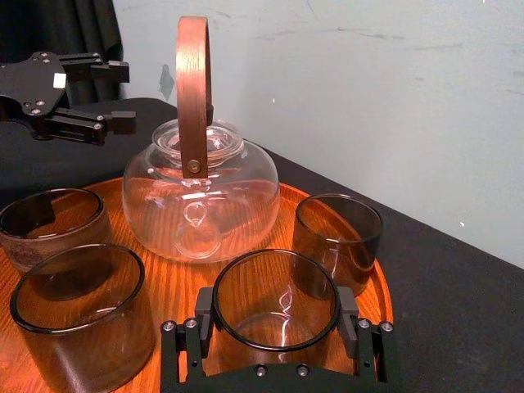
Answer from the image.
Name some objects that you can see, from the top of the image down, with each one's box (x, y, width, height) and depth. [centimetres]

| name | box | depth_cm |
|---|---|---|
| black curtain | [0, 0, 122, 105] | 76.5 |
| glass teapot | [123, 17, 156, 246] | 24.1 |
| round wooden tray | [0, 178, 393, 215] | 25.3 |

